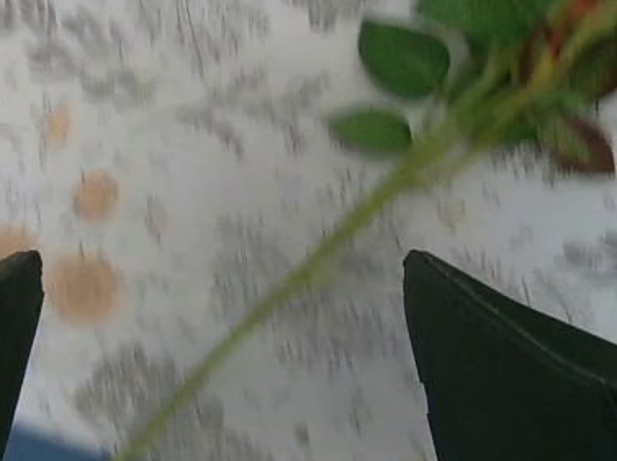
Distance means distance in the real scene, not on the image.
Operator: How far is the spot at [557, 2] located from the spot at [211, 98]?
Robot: Around 13.3 centimeters
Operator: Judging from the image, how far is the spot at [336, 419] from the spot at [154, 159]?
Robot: Around 12.5 centimeters
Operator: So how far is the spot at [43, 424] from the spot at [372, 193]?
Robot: Around 16.4 centimeters
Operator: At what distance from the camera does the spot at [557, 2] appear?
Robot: Around 23.0 centimeters
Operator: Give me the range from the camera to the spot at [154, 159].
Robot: Around 26.4 centimeters
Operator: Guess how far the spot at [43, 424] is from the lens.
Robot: Around 26.0 centimeters
